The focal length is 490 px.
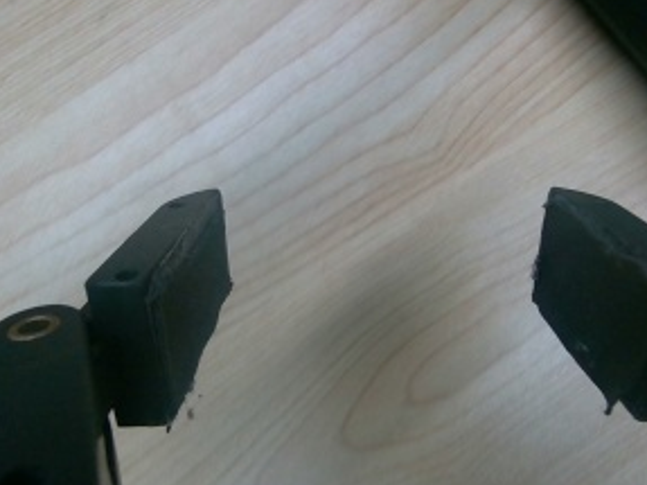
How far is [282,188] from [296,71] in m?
0.036

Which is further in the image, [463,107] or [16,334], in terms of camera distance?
[463,107]

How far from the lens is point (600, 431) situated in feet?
0.423

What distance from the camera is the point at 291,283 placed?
0.465 feet

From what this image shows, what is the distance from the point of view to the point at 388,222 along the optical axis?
0.462 feet

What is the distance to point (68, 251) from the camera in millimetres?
149

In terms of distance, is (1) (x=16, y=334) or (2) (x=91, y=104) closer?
(1) (x=16, y=334)

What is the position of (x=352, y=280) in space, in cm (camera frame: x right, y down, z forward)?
(0.9, 1.1, 14.0)

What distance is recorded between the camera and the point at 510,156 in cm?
13.9

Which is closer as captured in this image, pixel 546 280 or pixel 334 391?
pixel 546 280

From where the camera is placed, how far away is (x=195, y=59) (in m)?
0.152

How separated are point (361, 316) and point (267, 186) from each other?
4.7 cm

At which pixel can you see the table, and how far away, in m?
[325,100], 0.147 m

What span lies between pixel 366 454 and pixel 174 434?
54mm

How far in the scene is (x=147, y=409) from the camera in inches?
3.05

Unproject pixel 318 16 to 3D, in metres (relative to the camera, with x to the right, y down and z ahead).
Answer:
(-0.001, -0.069, 0.150)

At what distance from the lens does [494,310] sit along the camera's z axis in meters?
0.135

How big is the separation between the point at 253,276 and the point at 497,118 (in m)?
0.085
